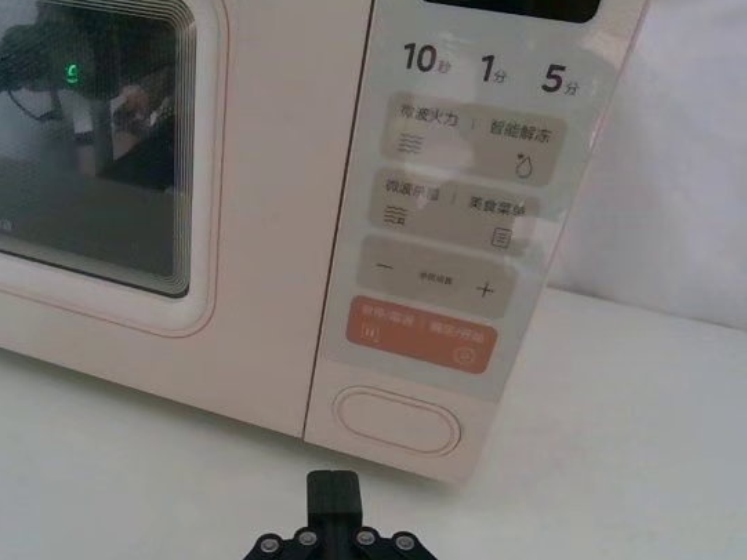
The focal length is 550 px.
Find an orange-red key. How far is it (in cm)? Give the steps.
Pixel: (421, 334)
Opposite edges: (350, 318), (492, 352)
Span in pixels = √((492 − 350)² + (352 − 318)²) = 146 px
Physical span ≈ 5.9 cm
Depth = focal length × physical span / span in pixels = 550 × 5.9 / 146 = 22.2 cm
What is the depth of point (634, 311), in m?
0.486
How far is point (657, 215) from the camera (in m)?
0.454
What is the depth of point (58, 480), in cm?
24.9
